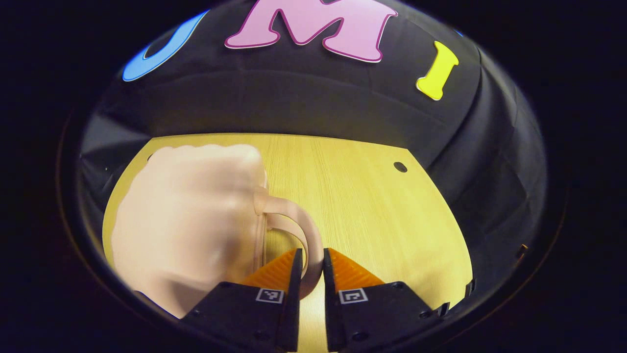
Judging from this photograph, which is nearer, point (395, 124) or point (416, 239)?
point (416, 239)

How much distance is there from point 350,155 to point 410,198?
23.5 cm

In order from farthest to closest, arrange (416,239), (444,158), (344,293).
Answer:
(444,158) → (416,239) → (344,293)

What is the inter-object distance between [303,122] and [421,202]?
0.445 meters

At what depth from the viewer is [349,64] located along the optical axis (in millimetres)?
271

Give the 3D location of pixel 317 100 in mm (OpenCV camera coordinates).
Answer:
(11, -234, 371)

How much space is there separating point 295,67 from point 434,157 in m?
0.751

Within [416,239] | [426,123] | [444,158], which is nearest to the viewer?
[416,239]

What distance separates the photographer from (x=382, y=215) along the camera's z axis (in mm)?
331

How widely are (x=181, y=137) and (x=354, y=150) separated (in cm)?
60.7

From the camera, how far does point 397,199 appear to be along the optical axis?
1.230 ft

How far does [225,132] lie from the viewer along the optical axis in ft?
1.384

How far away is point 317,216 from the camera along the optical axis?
303 mm

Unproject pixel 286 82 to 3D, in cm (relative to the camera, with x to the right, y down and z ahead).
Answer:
(-6.4, -26.6, 31.2)

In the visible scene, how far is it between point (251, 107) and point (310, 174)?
10.52 inches

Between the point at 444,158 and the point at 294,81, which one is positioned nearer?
the point at 294,81

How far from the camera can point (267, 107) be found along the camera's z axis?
14.80 inches

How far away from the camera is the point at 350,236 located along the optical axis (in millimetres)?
282

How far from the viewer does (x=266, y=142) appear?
1.414 ft

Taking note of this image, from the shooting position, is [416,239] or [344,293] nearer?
[344,293]

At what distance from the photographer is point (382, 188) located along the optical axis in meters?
0.396

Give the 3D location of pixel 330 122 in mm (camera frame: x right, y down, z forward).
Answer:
(53, -191, 442)

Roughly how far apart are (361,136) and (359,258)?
422mm
